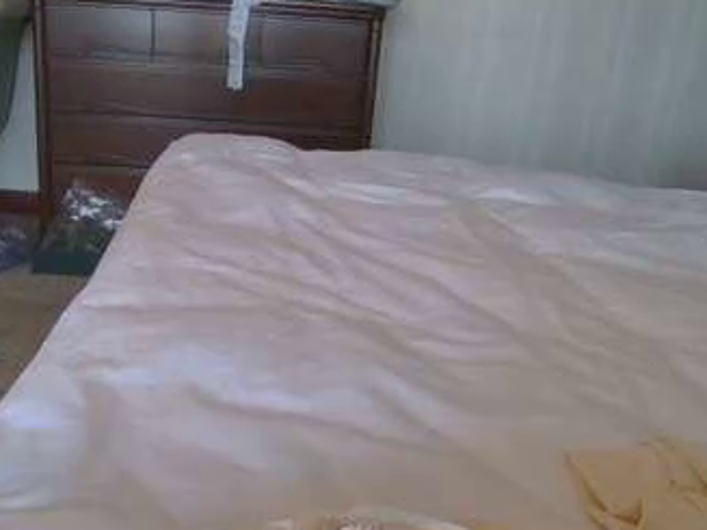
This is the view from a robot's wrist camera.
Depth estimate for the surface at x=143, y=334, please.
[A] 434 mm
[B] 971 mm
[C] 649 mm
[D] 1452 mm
[C]
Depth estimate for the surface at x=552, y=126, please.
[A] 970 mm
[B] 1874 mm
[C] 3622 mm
[C]
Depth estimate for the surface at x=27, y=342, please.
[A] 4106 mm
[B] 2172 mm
[B]
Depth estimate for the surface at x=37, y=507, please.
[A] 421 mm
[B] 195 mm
[A]
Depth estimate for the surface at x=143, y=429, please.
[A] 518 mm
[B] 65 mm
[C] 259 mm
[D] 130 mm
[A]
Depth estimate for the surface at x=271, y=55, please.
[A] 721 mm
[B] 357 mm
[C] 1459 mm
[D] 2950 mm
[D]
